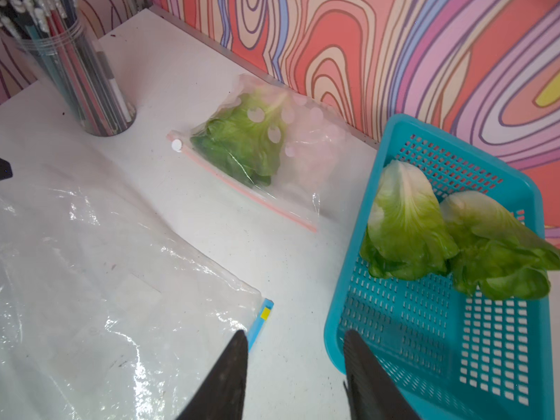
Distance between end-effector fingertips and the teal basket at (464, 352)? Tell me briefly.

Distance is 15.0 inches.

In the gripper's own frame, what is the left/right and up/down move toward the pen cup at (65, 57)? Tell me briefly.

The move is 10.7 inches left and 4.4 inches up.

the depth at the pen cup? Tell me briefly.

Around 10.9 inches.

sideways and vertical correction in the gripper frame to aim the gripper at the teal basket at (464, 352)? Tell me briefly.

Shift 9.7 inches right and 9.5 inches down.

